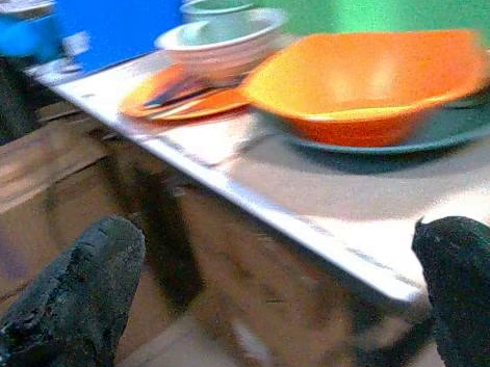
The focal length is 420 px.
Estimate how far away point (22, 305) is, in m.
0.066
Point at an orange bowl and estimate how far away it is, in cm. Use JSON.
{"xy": [352, 88], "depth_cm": 38.3}
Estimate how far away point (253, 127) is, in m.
0.401
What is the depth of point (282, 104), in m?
0.358
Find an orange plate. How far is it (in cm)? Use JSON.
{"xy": [215, 102], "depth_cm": 45.7}
